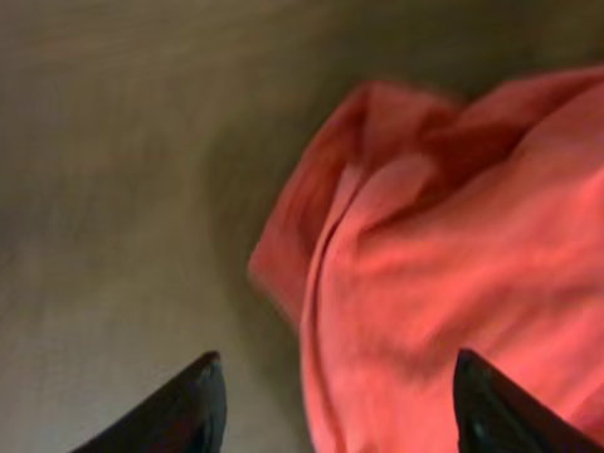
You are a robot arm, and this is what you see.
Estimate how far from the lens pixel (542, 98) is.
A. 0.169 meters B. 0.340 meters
A
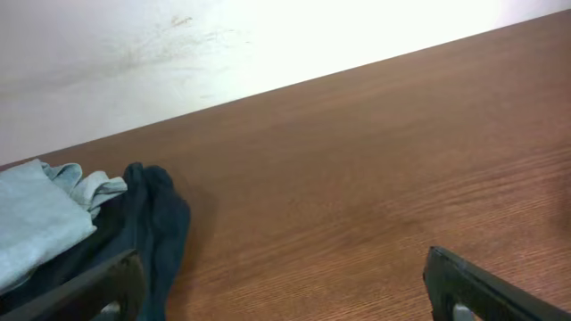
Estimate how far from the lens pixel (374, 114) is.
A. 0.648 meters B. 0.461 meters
B
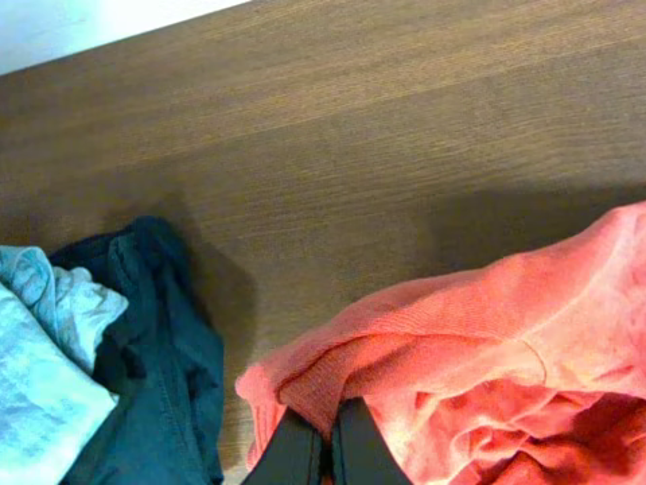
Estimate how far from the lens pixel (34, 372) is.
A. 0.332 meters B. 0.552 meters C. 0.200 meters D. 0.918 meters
A
